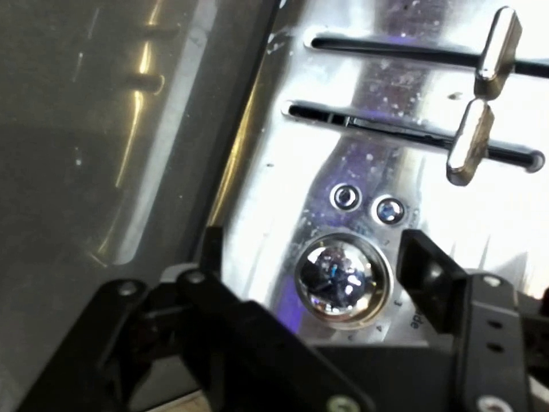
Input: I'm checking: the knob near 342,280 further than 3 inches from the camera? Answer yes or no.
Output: yes
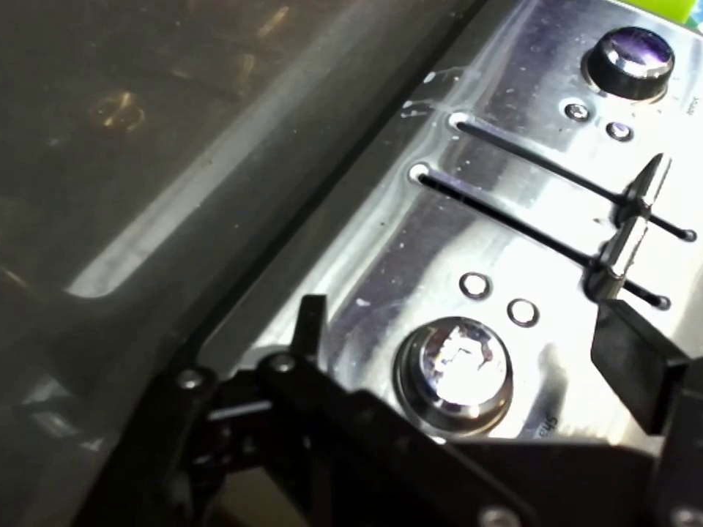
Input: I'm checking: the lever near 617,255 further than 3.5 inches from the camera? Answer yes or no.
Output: yes
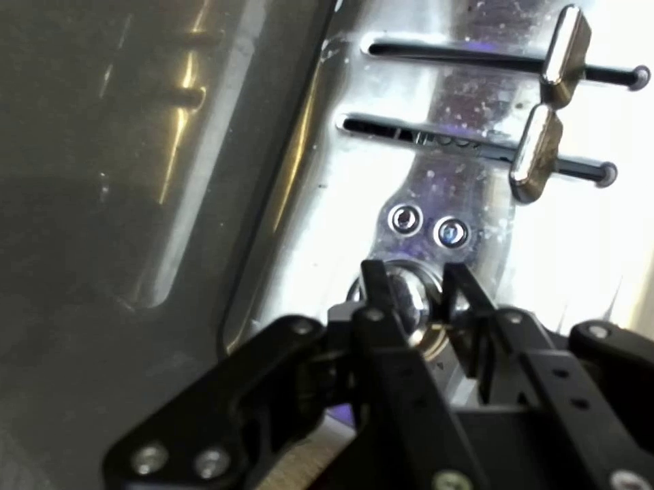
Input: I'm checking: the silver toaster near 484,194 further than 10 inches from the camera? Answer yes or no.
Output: no
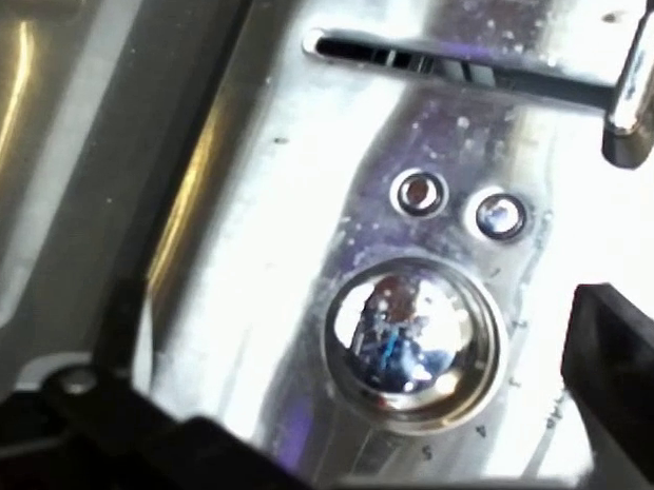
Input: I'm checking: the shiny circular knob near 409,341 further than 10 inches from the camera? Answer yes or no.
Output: no
